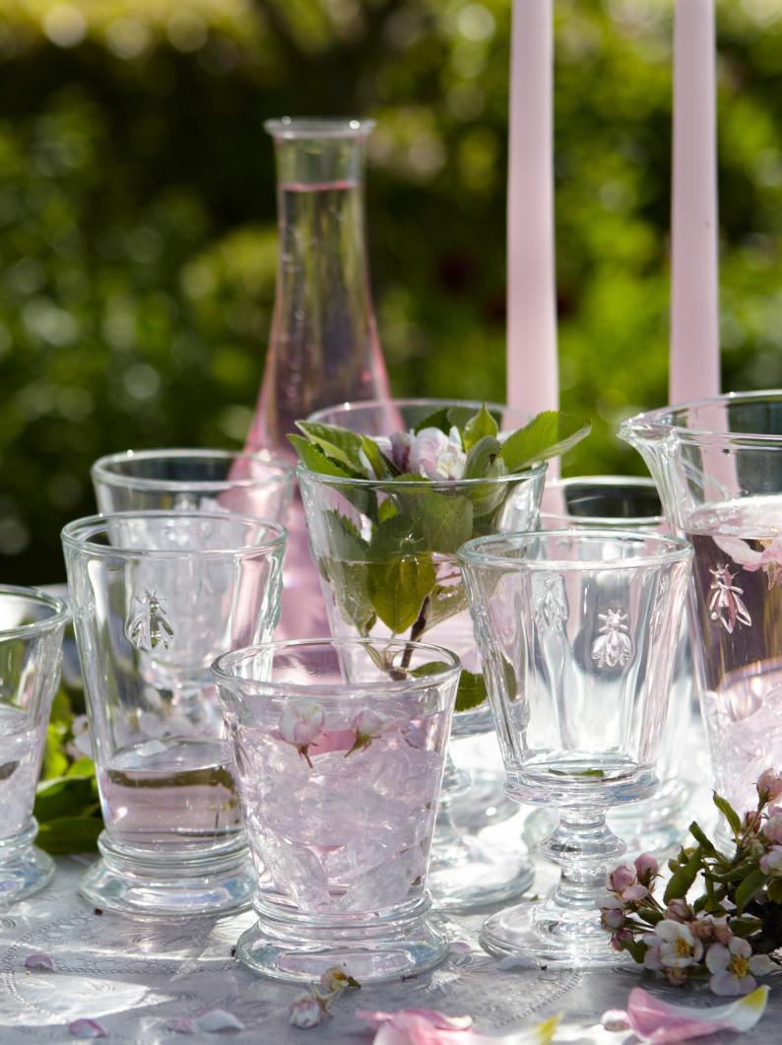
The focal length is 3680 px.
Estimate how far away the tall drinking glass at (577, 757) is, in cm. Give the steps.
Edge pixels: (574, 529), (574, 969)
Physical span ≈ 16.7 cm
Span in pixels = 969 - 529 = 440 px
Depth = focal length · physical span / span in pixels = 3680 · 16.7 / 440 = 139.7 cm
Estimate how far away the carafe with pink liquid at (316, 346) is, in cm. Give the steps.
Edge pixels: (336, 119), (303, 637)
Physical span ≈ 23.0 cm
Span in pixels = √((336 - 303)² + (637 - 119)²) = 519 px
Depth = focal length · physical span / span in pixels = 3680 · 23.0 / 519 = 163.1 cm
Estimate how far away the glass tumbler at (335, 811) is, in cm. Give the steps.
Edge pixels: (360, 640), (360, 984)
Physical span ≈ 12.9 cm
Span in pixels = 984 - 640 = 344 px
Depth = focal length · physical span / span in pixels = 3680 · 12.9 / 344 = 138.0 cm
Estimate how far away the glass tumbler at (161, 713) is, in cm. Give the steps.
Edge pixels: (174, 511), (174, 915)
Physical span ≈ 16.1 cm
Span in pixels = 915 - 511 = 404 px
Depth = focal length · physical span / span in pixels = 3680 · 16.1 / 404 = 146.7 cm
